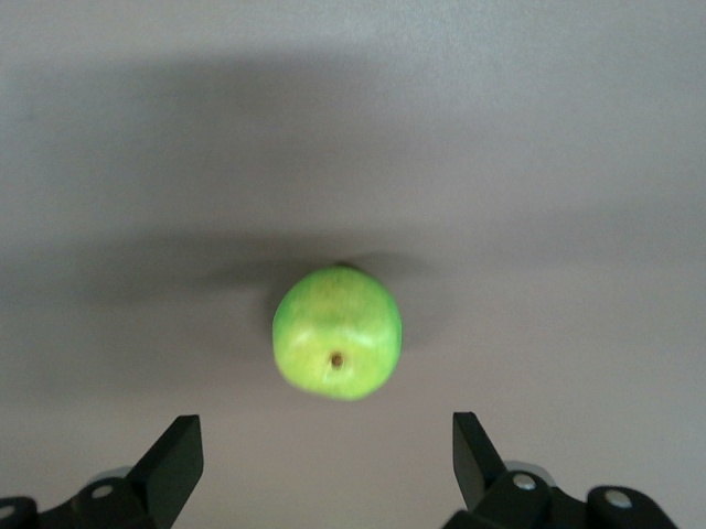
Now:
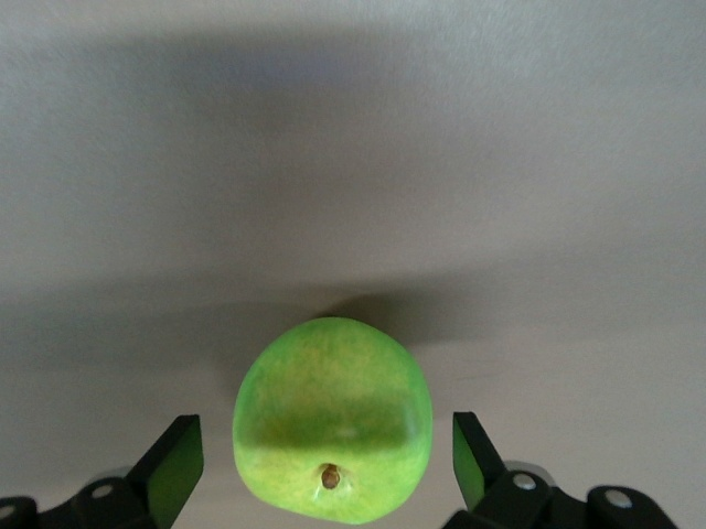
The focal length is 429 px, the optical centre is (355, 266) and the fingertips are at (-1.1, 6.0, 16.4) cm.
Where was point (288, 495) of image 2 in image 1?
[310, 372]
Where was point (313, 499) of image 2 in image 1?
[325, 379]
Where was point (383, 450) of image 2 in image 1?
[370, 338]
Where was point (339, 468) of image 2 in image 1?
[342, 355]
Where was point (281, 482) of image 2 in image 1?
[307, 360]
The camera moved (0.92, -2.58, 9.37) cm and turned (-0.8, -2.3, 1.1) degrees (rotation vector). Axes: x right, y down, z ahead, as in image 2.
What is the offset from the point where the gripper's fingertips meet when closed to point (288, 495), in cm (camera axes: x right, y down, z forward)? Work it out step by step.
Same point in image 1: (310, 372)
Lens distortion: small
Corrected for the turn = (310, 372) rotated by (0.8, 2.3, -1.1) degrees = (329, 366)
Disparity in y = 366 - 495 = -129 px
Pixels from centre = 366 - 266 = 100 px
Depth = (focal length · move down - pixels from centre · move ahead) / disparity = (429 · (-2.58) - 100 · 9.37) / (-129) = (-1106.82 - 937) / (-129) = -2043.82 / (-129) = 15.8 cm
Right of the camera = (x - centre x) · depth / focal length = (288 - 355) · 15.8 / 429 = -2.5 cm
Down from the camera = (y - centre y) · depth / focal length = (495 - 266) · 15.8 / 429 = 8.4 cm
Offset = (right, down, depth) - fingertips = (-2.5, 8.4, 15.8) - (-1.1, 6.0, 16.4) = (-1.4, 2.4, -0.6) cm
If I closed now, would that point be between the fingertips? no
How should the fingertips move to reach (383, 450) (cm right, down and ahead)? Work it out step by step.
Same point in image 1: (370, 338)
Lens distortion: small
Corrected for the turn = (370, 338) rotated by (0.8, 2.3, -1.1) degrees = (389, 332)
Disparity in y = 332 - 450 = -118 px
Pixels from centre = 332 - 266 = 66 px
Depth = (focal length · move down - pixels from centre · move ahead) / disparity = (429 · (-2.58) - 66 · 9.37) / (-118) = (-1106.82 - 618.42) / (-118) = -1725.24 / (-118) = 14.6 cm
Right of the camera = (x - centre x) · depth / focal length = (383 - 355) · 14.6 / 429 = 1.0 cm
Down from the camera = (y - centre y) · depth / focal length = (450 - 266) · 14.6 / 429 = 6.3 cm
Offset = (right, down, depth) - fingertips = (1.0, 6.3, 14.6) - (-1.1, 6.0, 16.4) = (2.1, 0.3, -1.8) cm
If I closed now, would that point be between the fingertips? maybe
